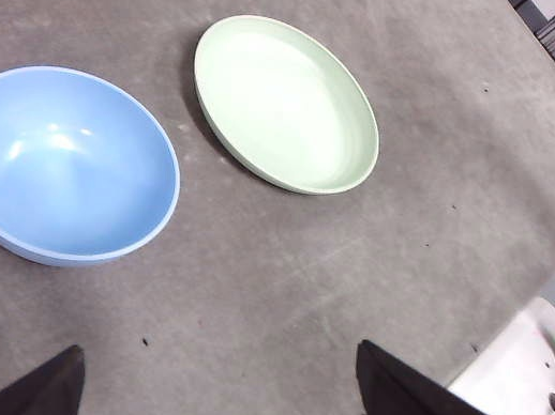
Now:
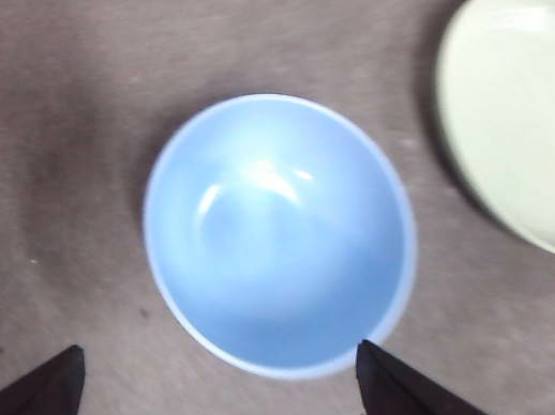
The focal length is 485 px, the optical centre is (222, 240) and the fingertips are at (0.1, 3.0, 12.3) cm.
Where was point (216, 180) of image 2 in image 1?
[16, 139]
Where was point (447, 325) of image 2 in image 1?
[234, 253]
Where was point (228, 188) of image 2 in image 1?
[29, 148]
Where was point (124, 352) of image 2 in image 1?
out of view
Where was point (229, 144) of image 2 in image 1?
[23, 110]
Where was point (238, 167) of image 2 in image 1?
[34, 131]
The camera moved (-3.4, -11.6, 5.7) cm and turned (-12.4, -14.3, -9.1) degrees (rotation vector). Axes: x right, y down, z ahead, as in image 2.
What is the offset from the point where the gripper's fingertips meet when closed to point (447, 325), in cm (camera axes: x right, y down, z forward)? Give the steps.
Same point in image 1: (234, 253)
Lens distortion: small
Without the rotation = (234, 253) rotated by (12.4, 14.3, 9.1) degrees = (366, 157)
Shift in y = 157 - 325 = -168 px
Pixels from centre = 157 - 240 = -83 px
Depth = (focal length × move down - pixels from centre × move ahead) / shift = (485 × (-11.6) - (-83) × 5.7) / (-168) = (-5626 - (-473.1)) / (-168) = -5152.9 / (-168) = 30.7 cm
Right of the camera = (x - centre x) × depth / focal length = (447 - 222) × 30.7 / 485 = 14.2 cm
Down from the camera = (y - centre y) × depth / focal length = (325 - 240) × 30.7 / 485 = 5.4 cm
From the fingertips = (right, down, depth) - fingertips = (14.2, 5.4, 30.7) - (0.1, 3.0, 12.3) = (14.1, 2.4, 18.4) cm
Between the fingers? no
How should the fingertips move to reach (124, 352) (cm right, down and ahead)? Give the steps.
Same point in image 1: out of view, so can't triangulate
Depth by eye ≈ 25.9 cm
Right of the camera = (x - centre x) × depth / focal length = (124 - 222) × 25.9 / 485 = -5.2 cm
Down from the camera = (y - centre y) × depth / focal length = (352 - 240) × 25.9 / 485 = 6.0 cm
From the fingertips = (right, down, depth) - fingertips = (-5.2, 6.0, 25.9) - (0.1, 3.0, 12.3) = (-5.3, 3.0, 13.6) cm
Between the fingers? no
